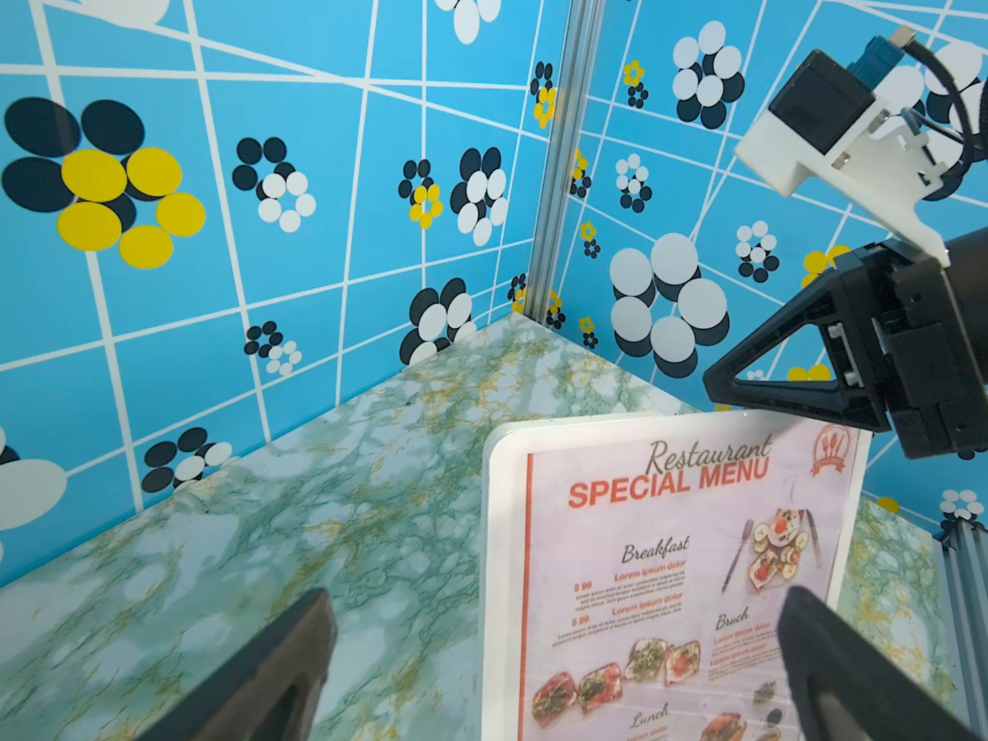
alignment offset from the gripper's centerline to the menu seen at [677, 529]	0.066 metres to the right and 0.090 metres down.
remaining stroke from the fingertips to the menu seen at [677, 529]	0.105 metres.
